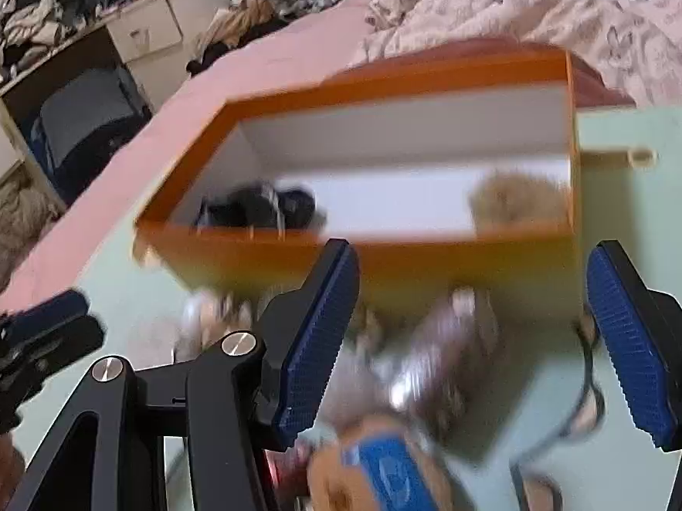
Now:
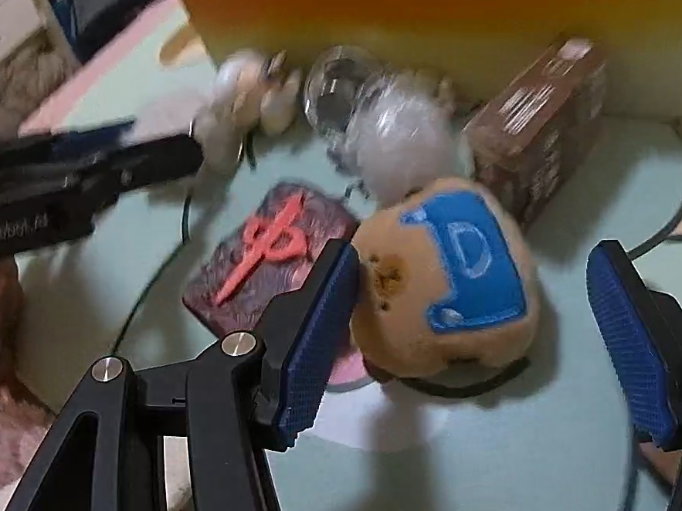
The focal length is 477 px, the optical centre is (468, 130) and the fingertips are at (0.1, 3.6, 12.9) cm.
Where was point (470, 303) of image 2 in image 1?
out of view
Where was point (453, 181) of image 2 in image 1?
[376, 423]
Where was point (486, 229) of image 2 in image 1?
[400, 467]
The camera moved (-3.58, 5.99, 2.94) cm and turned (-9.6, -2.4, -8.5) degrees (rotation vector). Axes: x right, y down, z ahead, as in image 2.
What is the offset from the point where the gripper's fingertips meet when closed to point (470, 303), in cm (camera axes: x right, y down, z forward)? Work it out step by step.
Same point in image 1: out of view, so can't triangulate
Depth: about 10.5 cm
Right of the camera: about 0.0 cm
Down from the camera: about 4.0 cm
From the fingertips = (right, down, depth) - fingertips = (0.0, 4.0, 10.5) - (0.1, 3.6, 12.9) = (-0.1, 0.4, -2.4) cm
If I closed now, would that point be between the fingertips? yes
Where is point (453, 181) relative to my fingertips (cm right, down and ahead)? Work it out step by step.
Same point in image 1: (376, 423)
Lens distortion: too large to triangulate
Depth: about 13.2 cm
Right of the camera = (x - centre x) * depth / focal length = (453 - 468) * 13.2 / 477 = -0.4 cm
Down from the camera = (y - centre y) * depth / focal length = (181 - 130) * 13.2 / 477 = 1.4 cm
From the fingertips = (right, down, depth) - fingertips = (-0.4, 1.4, 13.2) - (0.1, 3.6, 12.9) = (-0.5, -2.2, 0.3) cm
If I closed now, would that point be between the fingertips? no
